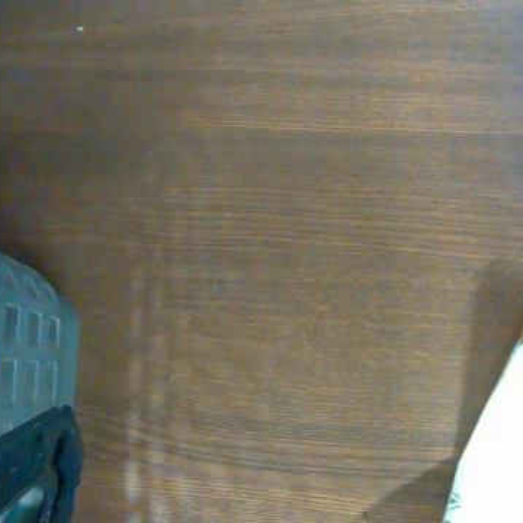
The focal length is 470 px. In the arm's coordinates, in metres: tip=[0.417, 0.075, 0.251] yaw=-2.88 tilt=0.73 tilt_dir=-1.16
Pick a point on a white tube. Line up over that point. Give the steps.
White tube: at (504, 487)
Where the gripper would land: (359, 401)
Gap right in the image ≈ 0.093 m
Gap up in the image ≈ -0.051 m
Image right, in the arm's axes = (cos(yaw), sin(yaw)) = (cos(-2.88), sin(-2.88)) = (-0.966, -0.259)
Image up, in the arm's axes = (-sin(yaw), cos(yaw)) = (0.259, -0.966)
Move = gap right · image right + gap up · image up = 0.093 · (-0.966, -0.259) + (-0.051) · (0.259, -0.966) = (-0.103, 0.025) m
New position = tip + move = (0.417, 0.075) + (-0.103, 0.025) = (0.314, 0.100) m
Length of the move = √((-0.103)² + 0.025²) = 0.106 m
Lined up before the move (within 0.02 m)? 0.106 ≥ 0.02, so no
